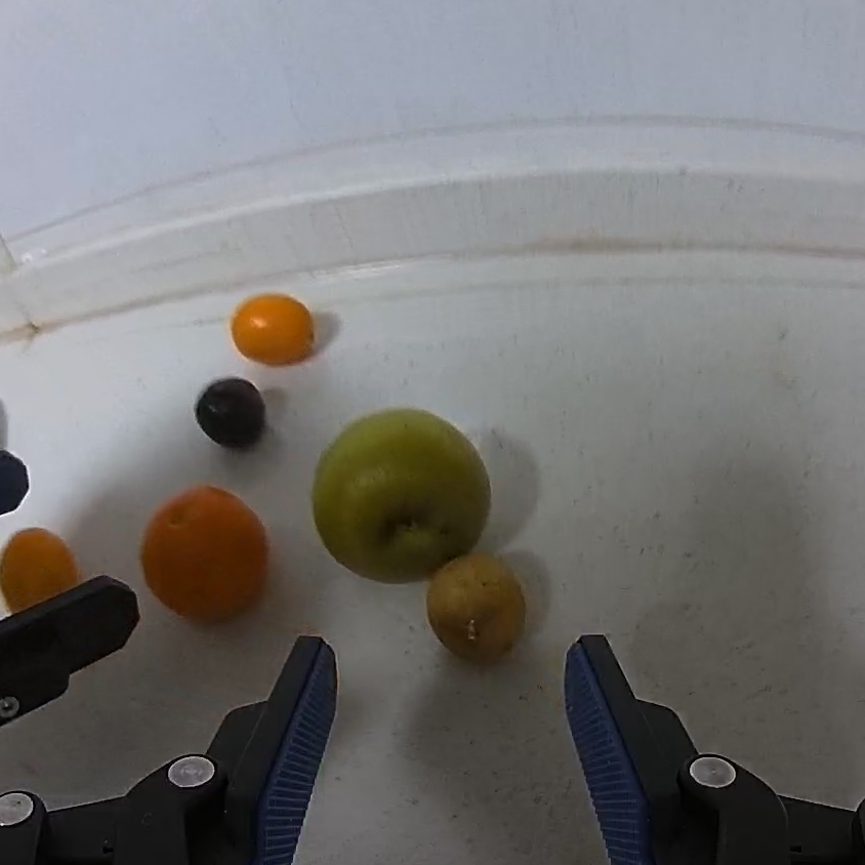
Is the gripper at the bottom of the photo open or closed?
Open
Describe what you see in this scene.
Several round fruits lie spread out on a scuffed white surface with a curved raised edge behind them. They include a green apple, a small brownish-yellow fruit, some orange fruits and a small dark one. Black gripper fingers, two of them with blue ridged pads, reach in from the edges of the photo.
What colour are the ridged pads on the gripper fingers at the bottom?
Dark blue
